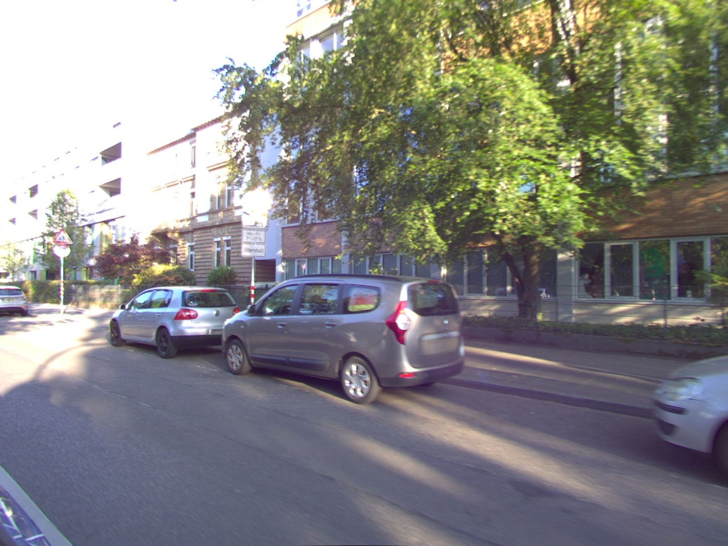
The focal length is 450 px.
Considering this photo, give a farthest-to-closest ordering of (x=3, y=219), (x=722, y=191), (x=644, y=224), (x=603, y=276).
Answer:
1. (x=3, y=219)
2. (x=603, y=276)
3. (x=644, y=224)
4. (x=722, y=191)

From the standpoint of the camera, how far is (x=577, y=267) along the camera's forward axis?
1396 cm

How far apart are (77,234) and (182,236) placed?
17.0 metres

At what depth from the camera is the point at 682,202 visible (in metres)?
12.2

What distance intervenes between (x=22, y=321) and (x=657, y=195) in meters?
24.0

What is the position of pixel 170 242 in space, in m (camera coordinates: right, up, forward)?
(-14.67, 2.24, 34.21)

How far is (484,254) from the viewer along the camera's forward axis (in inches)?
552

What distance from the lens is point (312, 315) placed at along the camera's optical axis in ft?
21.2

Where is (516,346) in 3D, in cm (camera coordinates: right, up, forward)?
(354, -166, 1058)

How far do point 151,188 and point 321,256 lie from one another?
889 inches

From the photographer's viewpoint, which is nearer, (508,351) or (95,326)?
(508,351)

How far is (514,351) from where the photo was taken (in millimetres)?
9837

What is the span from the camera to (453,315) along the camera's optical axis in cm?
597

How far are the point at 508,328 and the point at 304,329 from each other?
245 inches

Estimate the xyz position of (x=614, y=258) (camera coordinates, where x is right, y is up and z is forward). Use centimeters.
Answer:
(900, 49, 1642)

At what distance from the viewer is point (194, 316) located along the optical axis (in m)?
9.24

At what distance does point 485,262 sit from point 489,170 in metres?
6.72

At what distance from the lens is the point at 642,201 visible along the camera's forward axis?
37.5 feet

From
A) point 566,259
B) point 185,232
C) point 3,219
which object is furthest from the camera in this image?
point 3,219

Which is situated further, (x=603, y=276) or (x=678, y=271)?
(x=603, y=276)

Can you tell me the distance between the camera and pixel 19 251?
1909 inches

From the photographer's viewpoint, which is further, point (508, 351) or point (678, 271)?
point (678, 271)

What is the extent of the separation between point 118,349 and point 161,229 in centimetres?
2485
